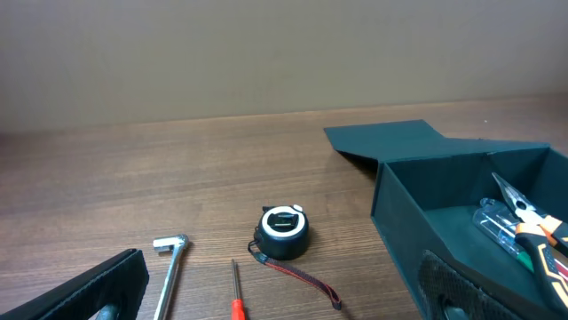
The lateral correction needed for the orange-and-black pliers located at 541,231 is to the right.
Along where the gripper points, the separation between its tips and the orange-and-black pliers located at 541,231 is 13 cm.
